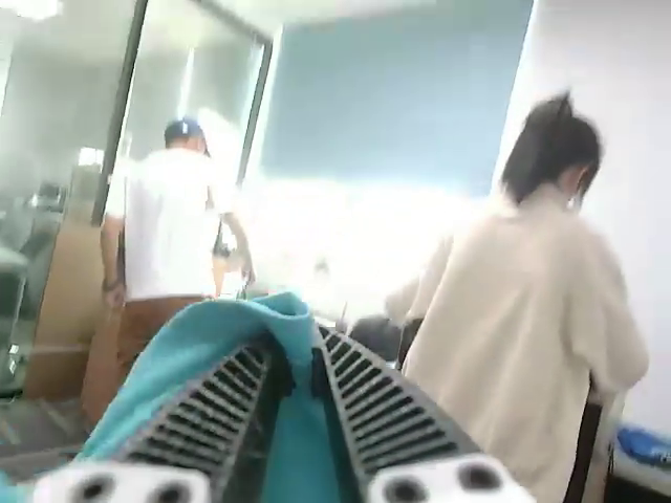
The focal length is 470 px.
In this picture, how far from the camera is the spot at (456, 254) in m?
1.06 metres
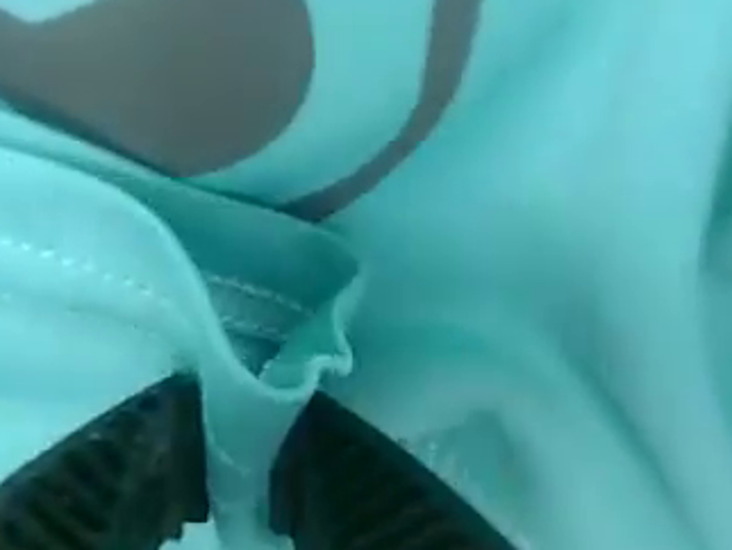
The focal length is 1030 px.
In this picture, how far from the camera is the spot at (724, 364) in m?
0.13 metres
